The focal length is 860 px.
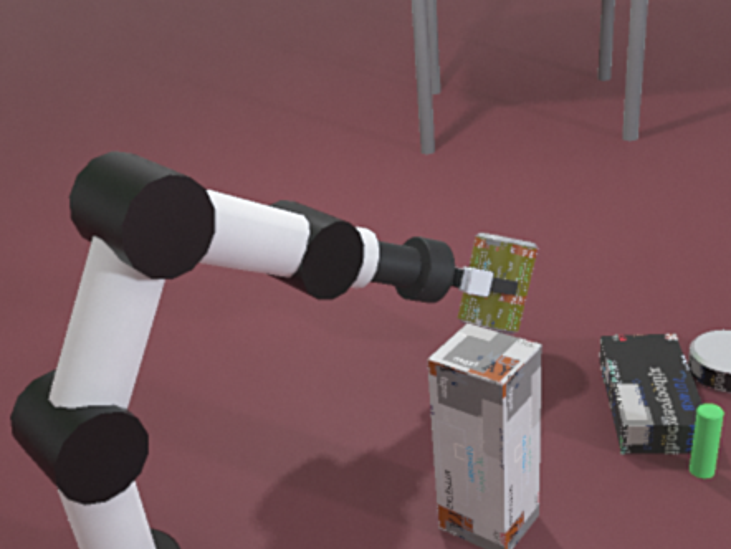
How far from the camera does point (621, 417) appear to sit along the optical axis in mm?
914

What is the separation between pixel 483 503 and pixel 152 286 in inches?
14.16

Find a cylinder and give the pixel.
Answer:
(707,440)

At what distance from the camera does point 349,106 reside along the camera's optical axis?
2.046 metres

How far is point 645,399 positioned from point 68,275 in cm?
94.1

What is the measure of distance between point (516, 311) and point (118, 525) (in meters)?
0.521

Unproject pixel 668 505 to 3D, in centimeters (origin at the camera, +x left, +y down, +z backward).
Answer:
(-29.4, 22.5, -84.9)

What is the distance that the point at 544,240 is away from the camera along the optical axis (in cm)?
135.8

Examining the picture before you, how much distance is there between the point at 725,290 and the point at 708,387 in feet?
0.764

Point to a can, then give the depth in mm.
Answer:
(503, 267), 1009 mm

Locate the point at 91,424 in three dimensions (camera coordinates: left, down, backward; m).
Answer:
(0.216, 0.118, -0.659)

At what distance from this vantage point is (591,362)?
3.496 ft

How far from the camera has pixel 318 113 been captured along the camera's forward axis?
6.656ft

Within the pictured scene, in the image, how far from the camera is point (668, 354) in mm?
1001

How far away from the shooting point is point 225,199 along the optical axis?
75.1cm

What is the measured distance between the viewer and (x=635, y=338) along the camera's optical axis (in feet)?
3.399
